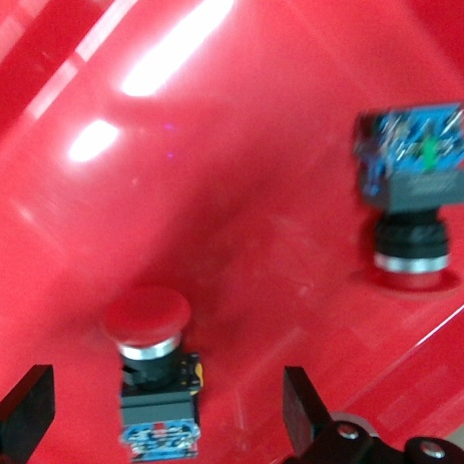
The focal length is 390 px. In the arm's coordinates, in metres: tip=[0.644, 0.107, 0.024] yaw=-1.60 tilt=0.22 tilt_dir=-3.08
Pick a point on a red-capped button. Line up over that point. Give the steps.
Red-capped button: pixel (147, 316)
Where the gripper would land: (170, 365)
Error right in the picture: about -0.010 m
Error up in the picture: about 0.019 m
Picture right, in the arm's axes = (cos(yaw), sin(yaw)) = (cos(-1.60), sin(-1.60)) = (-0.029, -1.000)
Picture up, in the arm's axes = (-sin(yaw), cos(yaw)) = (1.000, -0.029)
Move = error right * picture right + error up * picture up = -0.010 * (-0.029, -1.000) + 0.019 * (1.000, -0.029) = (0.019, 0.009) m
Goal = tip + move = (0.644, 0.107) + (0.019, 0.009) = (0.663, 0.116) m
Length of the move = sqrt(0.019^2 + 0.009^2) = 0.021 m
Already lined up (within 0.02 m)? 0.021 >= 0.02, so no
